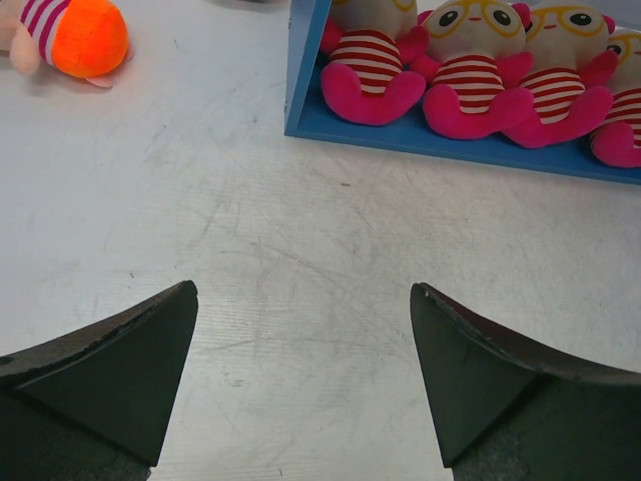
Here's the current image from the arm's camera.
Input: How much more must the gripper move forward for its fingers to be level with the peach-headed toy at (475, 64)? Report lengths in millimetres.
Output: Around 342 mm
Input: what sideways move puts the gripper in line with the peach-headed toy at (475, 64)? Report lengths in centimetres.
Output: Right 17.0 cm
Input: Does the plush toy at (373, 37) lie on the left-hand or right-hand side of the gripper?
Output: Right
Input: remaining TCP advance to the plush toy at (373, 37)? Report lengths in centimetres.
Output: Around 34.2 cm
